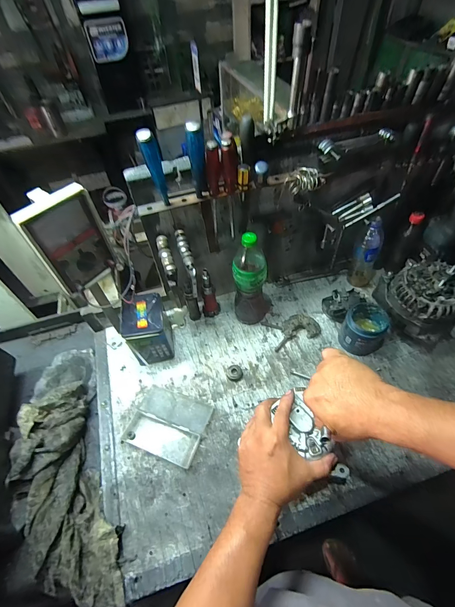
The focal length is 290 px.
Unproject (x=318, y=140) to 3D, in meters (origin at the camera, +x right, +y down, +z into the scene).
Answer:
(0.185, -0.329, 0.605)

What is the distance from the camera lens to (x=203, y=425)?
64.4 centimetres

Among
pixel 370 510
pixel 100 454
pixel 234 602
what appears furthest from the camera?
pixel 370 510

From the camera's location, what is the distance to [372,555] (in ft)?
3.726

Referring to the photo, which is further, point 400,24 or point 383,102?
point 400,24

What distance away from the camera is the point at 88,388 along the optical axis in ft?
2.445

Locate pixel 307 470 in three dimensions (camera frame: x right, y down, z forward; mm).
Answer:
(122, 252, 436)

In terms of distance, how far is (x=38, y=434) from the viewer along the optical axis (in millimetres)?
623

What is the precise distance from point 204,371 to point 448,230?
702 mm

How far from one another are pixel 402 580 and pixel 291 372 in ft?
3.626

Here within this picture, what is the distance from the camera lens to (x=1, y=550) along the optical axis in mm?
516

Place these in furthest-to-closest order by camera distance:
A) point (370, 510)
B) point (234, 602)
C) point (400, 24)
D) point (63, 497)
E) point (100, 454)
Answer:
1. point (400, 24)
2. point (370, 510)
3. point (100, 454)
4. point (63, 497)
5. point (234, 602)

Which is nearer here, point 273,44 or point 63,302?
point 273,44

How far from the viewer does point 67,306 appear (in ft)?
4.270

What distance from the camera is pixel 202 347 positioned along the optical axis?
779mm

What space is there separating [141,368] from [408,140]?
808mm

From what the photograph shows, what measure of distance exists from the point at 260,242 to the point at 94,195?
2.202 m

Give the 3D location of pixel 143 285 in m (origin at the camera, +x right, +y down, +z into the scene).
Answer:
(-0.427, -0.089, 1.505)

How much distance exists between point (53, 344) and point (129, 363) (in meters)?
0.268

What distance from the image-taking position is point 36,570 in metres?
0.493

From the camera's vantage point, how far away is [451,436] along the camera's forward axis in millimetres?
294

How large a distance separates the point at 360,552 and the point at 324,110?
4.943 ft
